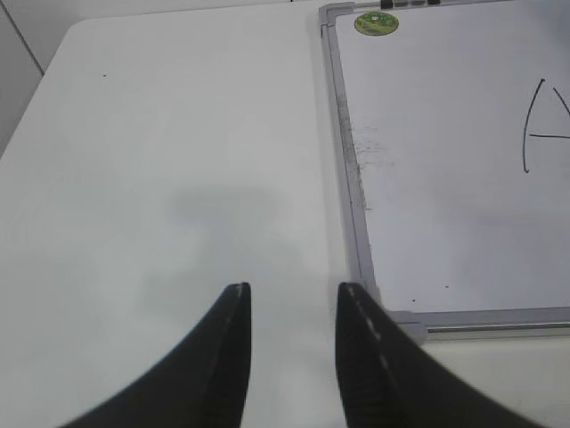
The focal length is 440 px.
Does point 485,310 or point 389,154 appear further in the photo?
point 389,154

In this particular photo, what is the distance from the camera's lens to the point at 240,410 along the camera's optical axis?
3.99 inches

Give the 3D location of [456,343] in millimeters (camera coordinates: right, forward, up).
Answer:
(121, 312, -102)

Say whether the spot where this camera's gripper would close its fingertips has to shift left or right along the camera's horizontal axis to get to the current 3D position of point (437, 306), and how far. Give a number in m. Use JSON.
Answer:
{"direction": "right", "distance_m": 0.109}

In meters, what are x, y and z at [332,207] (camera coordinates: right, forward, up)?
(0.043, 0.396, -0.007)

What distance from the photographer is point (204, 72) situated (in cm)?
54.1

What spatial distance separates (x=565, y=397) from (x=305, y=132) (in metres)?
0.311

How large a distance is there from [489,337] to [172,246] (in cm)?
25.9

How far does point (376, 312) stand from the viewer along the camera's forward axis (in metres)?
0.099

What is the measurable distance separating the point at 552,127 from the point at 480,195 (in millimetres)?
115

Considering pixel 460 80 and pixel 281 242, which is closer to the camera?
pixel 281 242

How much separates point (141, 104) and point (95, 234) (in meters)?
0.182

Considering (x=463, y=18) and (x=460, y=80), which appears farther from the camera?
(x=463, y=18)

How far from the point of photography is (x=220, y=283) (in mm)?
356

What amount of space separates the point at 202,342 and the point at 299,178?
1.118ft

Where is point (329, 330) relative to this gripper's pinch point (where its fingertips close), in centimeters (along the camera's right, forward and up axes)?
(3.0, 20.3, -6.1)

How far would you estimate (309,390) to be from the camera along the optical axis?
0.298 m

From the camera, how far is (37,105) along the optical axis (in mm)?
526

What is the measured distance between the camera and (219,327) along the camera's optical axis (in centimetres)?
9.1

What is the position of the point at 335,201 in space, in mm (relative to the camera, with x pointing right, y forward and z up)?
(46, 399, -2)

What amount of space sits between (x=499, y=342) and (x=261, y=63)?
1.309 ft

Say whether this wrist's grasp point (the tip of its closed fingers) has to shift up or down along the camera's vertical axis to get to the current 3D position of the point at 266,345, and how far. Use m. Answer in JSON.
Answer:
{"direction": "down", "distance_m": 0.071}

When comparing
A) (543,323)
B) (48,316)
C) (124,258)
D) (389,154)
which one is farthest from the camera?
(389,154)

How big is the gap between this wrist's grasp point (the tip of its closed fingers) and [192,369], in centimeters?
4.8

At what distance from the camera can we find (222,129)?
18.66 inches

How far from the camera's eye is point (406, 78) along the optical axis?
0.487 meters

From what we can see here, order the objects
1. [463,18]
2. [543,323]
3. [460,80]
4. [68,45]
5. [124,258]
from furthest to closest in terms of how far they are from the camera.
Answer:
[68,45] → [463,18] → [460,80] → [124,258] → [543,323]
